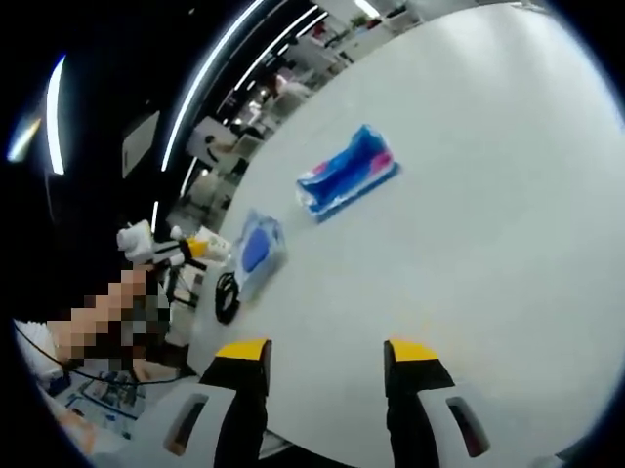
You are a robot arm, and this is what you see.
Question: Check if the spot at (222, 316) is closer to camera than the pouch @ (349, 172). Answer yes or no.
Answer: No

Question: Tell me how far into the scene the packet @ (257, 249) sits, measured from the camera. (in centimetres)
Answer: 35.2cm

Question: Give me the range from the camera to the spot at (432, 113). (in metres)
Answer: 0.192m

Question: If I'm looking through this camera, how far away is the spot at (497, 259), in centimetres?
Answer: 9.5cm

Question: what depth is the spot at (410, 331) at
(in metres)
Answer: 0.121m

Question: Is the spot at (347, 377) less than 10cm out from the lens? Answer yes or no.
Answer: No

